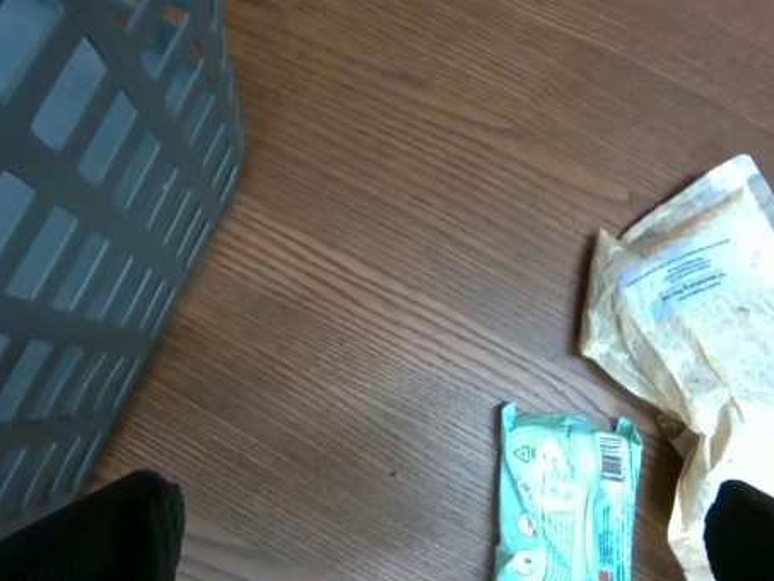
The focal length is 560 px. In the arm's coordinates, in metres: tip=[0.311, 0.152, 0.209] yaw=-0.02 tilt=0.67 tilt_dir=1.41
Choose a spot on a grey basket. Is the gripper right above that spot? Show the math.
Grey basket: pixel (65, 125)
Spot straight below the gripper: (389, 449)
Error right in the image: about -0.091 m
Error up in the image: about 0.086 m
Image right, in the arm's axes = (cos(yaw), sin(yaw)) = (cos(-0.02), sin(-0.02)) = (1.000, -0.020)
Image up, in the arm's axes = (-sin(yaw), cos(yaw)) = (0.020, 1.000)
Move = error right * image right + error up * image up = -0.091 * (1.000, -0.020) + 0.086 * (0.020, 1.000) = (-0.089, 0.088) m
Goal = tip + move = (0.311, 0.152) + (-0.089, 0.088) = (0.222, 0.240) m
Length of the move = sqrt((-0.089)^2 + 0.088^2) = 0.125 m
Lined up (within 0.02 m)? 0.125 >= 0.02, so no
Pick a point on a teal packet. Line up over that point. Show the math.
Teal packet: pixel (569, 462)
Spot straight below the gripper: (389, 449)
Error right in the image: about 0.095 m
Error up in the image: about -0.005 m
Image right, in the arm's axes = (cos(yaw), sin(yaw)) = (cos(-0.02), sin(-0.02)) = (1.000, -0.020)
Image up, in the arm's axes = (-sin(yaw), cos(yaw)) = (0.020, 1.000)
Move = error right * image right + error up * image up = 0.095 * (1.000, -0.020) + (-0.005) * (0.020, 1.000) = (0.095, -0.007) m
Goal = tip + move = (0.311, 0.152) + (0.095, -0.007) = (0.406, 0.145) m
Length of the move = sqrt(0.095^2 + (-0.007)^2) = 0.095 m
Lined up before the move (within 0.02 m)? 0.095 >= 0.02, so no
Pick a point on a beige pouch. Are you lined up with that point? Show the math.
Beige pouch: pixel (721, 332)
Spot straight below the gripper: (389, 449)
Error right in the image: about 0.170 m
Error up in the image: about 0.062 m
Image right, in the arm's axes = (cos(yaw), sin(yaw)) = (cos(-0.02), sin(-0.02)) = (1.000, -0.020)
Image up, in the arm's axes = (-sin(yaw), cos(yaw)) = (0.020, 1.000)
Move = error right * image right + error up * image up = 0.170 * (1.000, -0.020) + 0.062 * (0.020, 1.000) = (0.171, 0.059) m
Goal = tip + move = (0.311, 0.152) + (0.171, 0.059) = (0.482, 0.211) m
Length of the move = sqrt(0.171^2 + 0.059^2) = 0.181 m
Lined up (within 0.02 m)? 0.181 >= 0.02, so no
